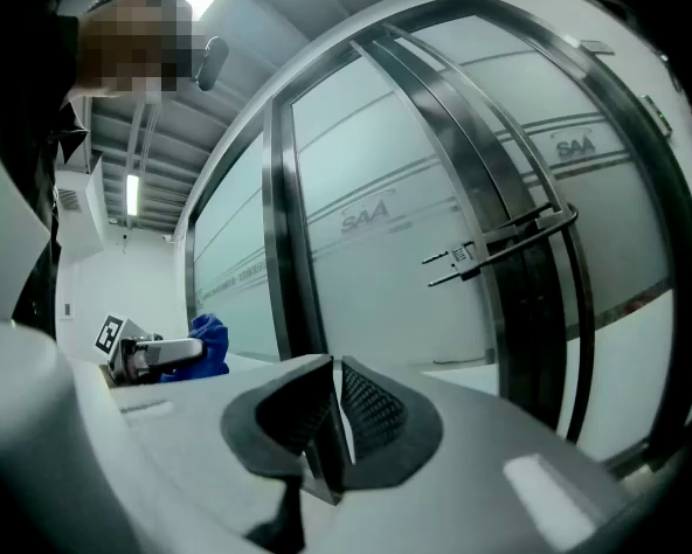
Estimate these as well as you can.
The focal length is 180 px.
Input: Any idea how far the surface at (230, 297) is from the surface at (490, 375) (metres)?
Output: Approximately 1.556m
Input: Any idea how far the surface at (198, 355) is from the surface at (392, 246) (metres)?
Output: Approximately 0.561m
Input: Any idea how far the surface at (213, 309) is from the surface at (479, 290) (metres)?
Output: Approximately 1.966m
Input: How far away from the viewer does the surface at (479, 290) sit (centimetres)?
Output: Approximately 43.4cm
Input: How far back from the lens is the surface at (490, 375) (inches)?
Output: Approximately 15.6in
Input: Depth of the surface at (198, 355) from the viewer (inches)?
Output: Approximately 6.3in
